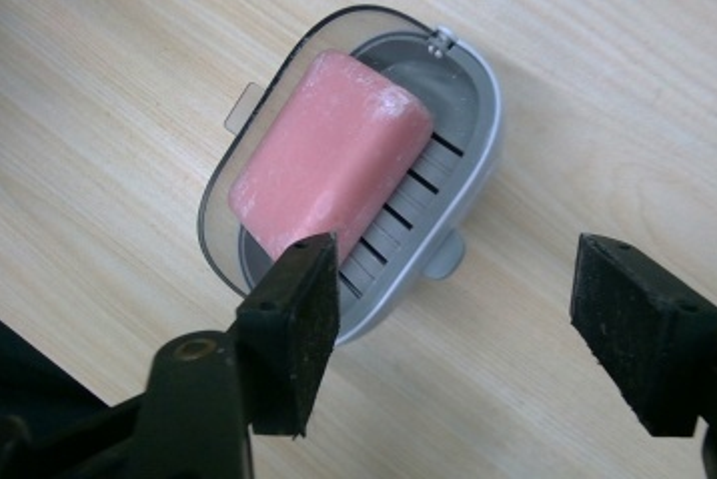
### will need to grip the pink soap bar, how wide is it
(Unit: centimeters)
Looks like 5.0 cm.

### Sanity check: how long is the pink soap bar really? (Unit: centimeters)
Maybe 7.4 cm.

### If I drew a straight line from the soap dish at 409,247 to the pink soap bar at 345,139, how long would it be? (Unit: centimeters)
They're about 4.7 cm apart.

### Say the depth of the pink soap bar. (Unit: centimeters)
The depth is 14.9 cm.

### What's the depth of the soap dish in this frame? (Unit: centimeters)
Around 16.7 cm.

